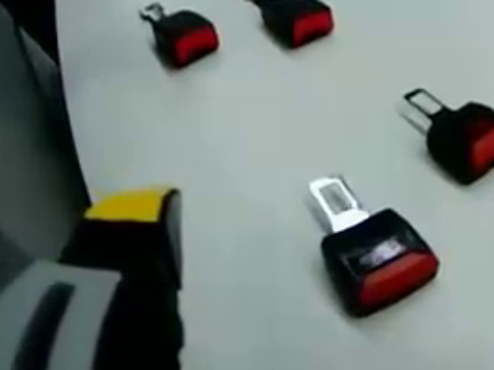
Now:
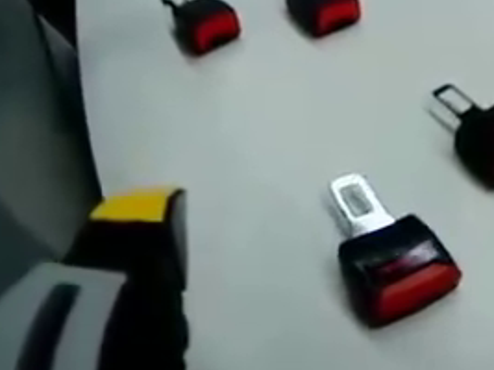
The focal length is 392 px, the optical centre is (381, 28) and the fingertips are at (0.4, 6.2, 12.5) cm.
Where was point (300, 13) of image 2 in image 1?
[276, 26]
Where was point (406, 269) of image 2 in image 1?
[387, 259]
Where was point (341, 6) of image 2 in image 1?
[314, 18]
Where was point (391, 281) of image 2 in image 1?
[374, 272]
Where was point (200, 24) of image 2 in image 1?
[180, 39]
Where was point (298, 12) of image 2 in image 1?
[274, 24]
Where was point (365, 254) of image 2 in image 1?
[347, 247]
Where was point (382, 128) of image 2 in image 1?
[356, 131]
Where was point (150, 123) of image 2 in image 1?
[135, 133]
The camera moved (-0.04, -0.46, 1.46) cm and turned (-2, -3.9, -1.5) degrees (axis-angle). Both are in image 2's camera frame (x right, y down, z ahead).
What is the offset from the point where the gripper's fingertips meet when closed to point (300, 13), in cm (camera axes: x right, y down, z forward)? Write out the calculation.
Match in image 1: (276, 26)
Lens distortion: small
Without the rotation = (276, 26) rotated by (2, 3.9, 1.5) degrees = (304, 10)
Shift in x = 304 - 300 = 4 px, too small to triangulate
Estimated depth ~ 36.8 cm
Right of the camera = (x - centre x) * depth / focal length = (300 - 381) * 36.8 / 392 = -7.6 cm
Down from the camera = (y - centre y) * depth / focal length = (13 - 28) * 36.8 / 392 = -1.4 cm
Offset = (right, down, depth) - fingertips = (-7.6, -1.4, 36.8) - (0.4, 6.2, 12.5) = (-8.0, -7.6, 24.3) cm
Is that point where the fingertips would close? no
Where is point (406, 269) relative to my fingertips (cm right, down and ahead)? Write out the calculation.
Match in image 1: (387, 259)
Lens distortion: too large to triangulate
Estimated depth ~ 15.7 cm
Right of the camera ~ 1.1 cm
Down from the camera ~ 11.2 cm
Offset = (right, down, depth) - fingertips = (1.1, 11.2, 15.7) - (0.4, 6.2, 12.5) = (0.7, 5.0, 3.2) cm
Is that point where the fingertips would close? no
